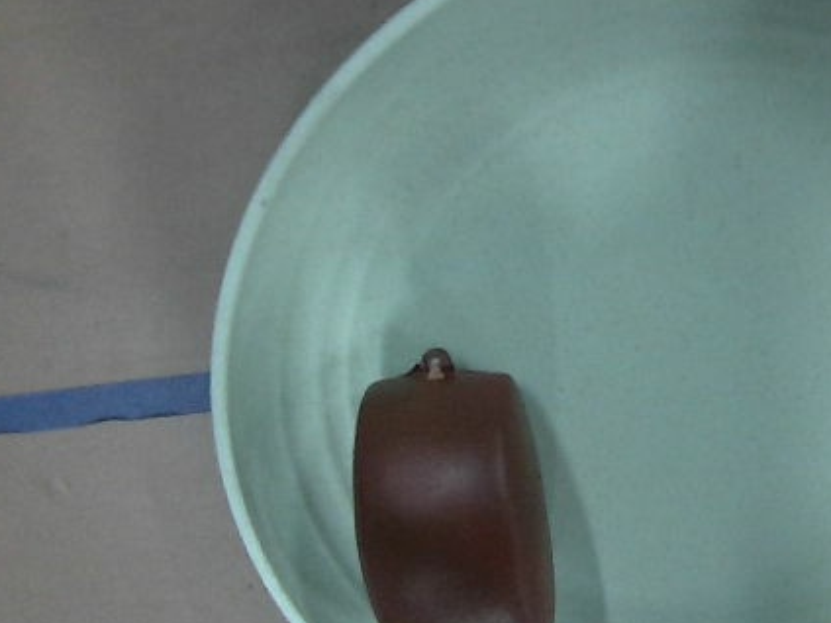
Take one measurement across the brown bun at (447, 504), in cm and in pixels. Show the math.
Actual size ≈ 3.7 cm
Opposite edges: (355, 515), (544, 494)
Size in the image = √((544 − 355)² + (515 − 494)²) = 190 px
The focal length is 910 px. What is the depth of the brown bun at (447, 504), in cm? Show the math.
Distance from the camera = focal length × actual size ÷ size in the image = 910 × 3.7 ÷ 190 = 17.7 cm
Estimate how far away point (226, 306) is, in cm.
17.0
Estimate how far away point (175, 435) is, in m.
0.21
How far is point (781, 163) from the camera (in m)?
0.18
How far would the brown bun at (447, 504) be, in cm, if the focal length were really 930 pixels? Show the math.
Distance from the camera = focal length × actual size ÷ size in the image = 930 × 3.7 ÷ 190 = 18.1 cm
